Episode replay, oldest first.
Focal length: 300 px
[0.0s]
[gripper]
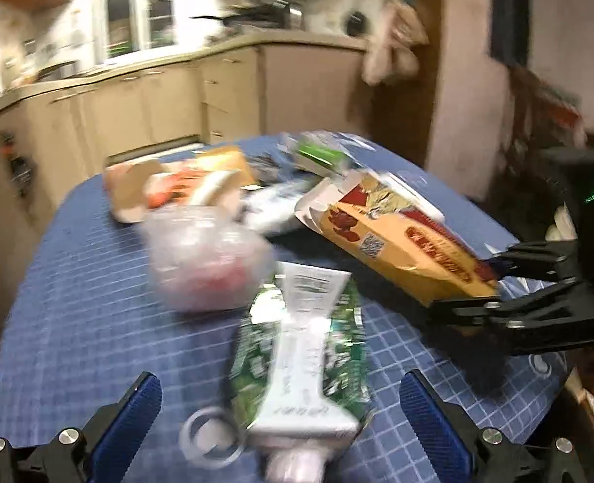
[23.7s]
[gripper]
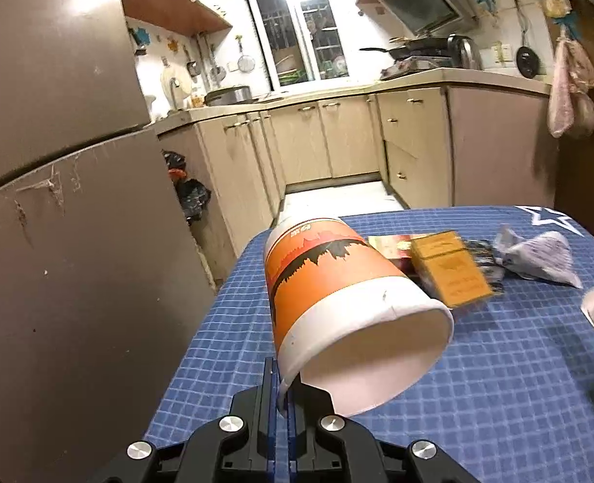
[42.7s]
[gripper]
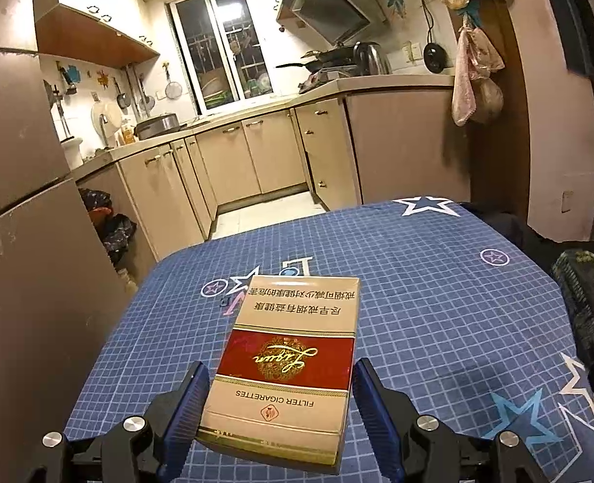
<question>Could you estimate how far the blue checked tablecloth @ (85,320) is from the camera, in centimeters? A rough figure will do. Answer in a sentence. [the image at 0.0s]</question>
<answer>I'd say 19 centimeters.</answer>
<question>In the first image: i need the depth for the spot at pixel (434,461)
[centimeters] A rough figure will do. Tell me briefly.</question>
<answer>Approximately 7 centimeters.</answer>
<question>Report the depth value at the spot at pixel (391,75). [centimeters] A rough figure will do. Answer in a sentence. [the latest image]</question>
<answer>The spot at pixel (391,75) sits about 87 centimeters away.</answer>
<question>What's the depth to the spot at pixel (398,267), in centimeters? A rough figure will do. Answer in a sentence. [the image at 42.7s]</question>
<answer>The camera is 35 centimeters from the spot at pixel (398,267).</answer>
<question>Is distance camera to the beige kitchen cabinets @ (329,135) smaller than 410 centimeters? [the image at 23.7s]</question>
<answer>Yep.</answer>
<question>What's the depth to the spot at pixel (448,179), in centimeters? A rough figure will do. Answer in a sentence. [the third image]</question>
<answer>I'd estimate 107 centimeters.</answer>
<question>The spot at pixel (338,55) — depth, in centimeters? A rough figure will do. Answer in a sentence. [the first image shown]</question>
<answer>It's about 98 centimeters away.</answer>
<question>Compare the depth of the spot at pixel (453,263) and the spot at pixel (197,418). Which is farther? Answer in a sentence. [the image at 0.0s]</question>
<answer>The spot at pixel (453,263) lies farther out.</answer>
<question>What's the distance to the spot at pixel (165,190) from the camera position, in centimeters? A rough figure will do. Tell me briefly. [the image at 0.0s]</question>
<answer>Maybe 27 centimeters.</answer>
